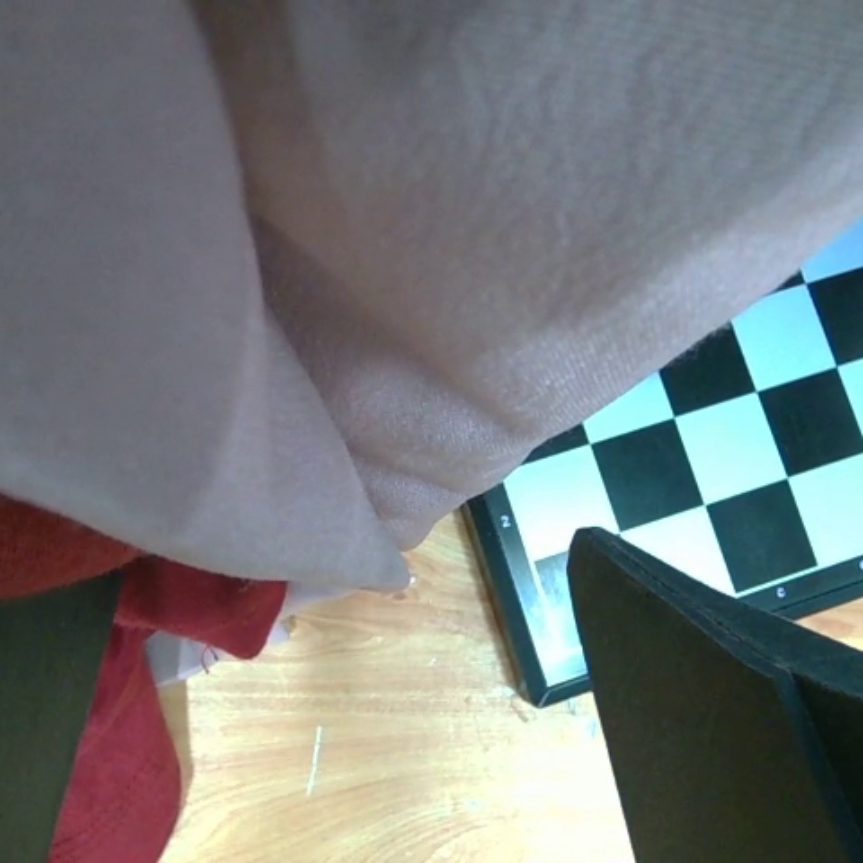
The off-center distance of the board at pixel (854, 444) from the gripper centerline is 17.8 cm to the right.
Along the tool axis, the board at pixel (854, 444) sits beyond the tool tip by 9.4 cm.
